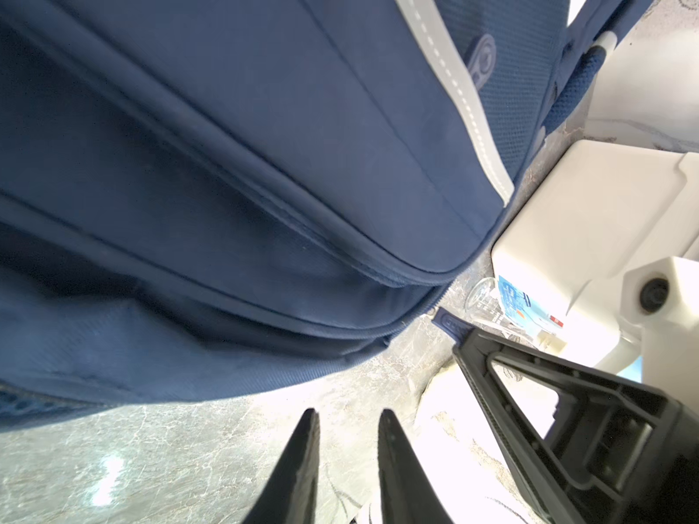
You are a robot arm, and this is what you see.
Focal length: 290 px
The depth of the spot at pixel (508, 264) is 0.385 m.
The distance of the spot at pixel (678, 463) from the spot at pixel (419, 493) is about 0.116 m.
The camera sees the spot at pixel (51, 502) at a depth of 0.150 m.
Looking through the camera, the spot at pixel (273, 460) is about 0.289 m away.
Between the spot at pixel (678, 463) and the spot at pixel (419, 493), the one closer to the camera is the spot at pixel (419, 493).
